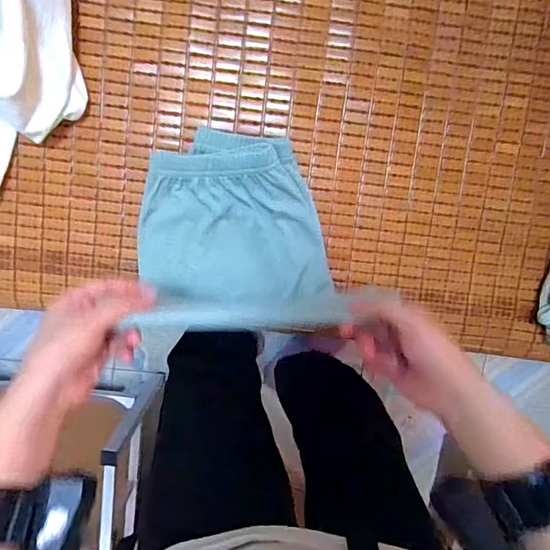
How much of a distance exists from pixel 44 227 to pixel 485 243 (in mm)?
565

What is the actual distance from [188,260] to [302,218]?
0.152 meters

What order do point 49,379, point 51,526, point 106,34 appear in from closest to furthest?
point 51,526 < point 49,379 < point 106,34

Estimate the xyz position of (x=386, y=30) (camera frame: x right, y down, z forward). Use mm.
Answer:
(133, -294, 567)

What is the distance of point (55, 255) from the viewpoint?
1.958 ft

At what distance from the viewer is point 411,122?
0.585m

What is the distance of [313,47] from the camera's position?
0.569 metres

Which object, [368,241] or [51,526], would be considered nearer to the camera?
[51,526]

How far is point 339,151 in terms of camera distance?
0.589 meters

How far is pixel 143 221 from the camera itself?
584mm

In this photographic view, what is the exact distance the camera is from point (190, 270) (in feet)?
1.967

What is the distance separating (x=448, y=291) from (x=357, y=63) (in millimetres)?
310

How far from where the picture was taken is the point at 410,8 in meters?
0.564

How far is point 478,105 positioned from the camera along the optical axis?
586 mm

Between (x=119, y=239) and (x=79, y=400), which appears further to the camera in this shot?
(x=119, y=239)

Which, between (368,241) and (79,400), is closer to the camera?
(79,400)

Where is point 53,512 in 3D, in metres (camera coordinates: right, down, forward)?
(-0.150, 0.160, 0.318)

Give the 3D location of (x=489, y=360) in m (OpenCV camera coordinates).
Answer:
(0.554, 0.220, 1.220)

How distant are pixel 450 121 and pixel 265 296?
31.7 cm

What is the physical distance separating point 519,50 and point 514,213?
197 mm

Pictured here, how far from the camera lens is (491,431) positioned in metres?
0.344

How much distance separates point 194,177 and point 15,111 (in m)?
0.198

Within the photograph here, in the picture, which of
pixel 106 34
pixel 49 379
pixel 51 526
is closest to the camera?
pixel 51 526
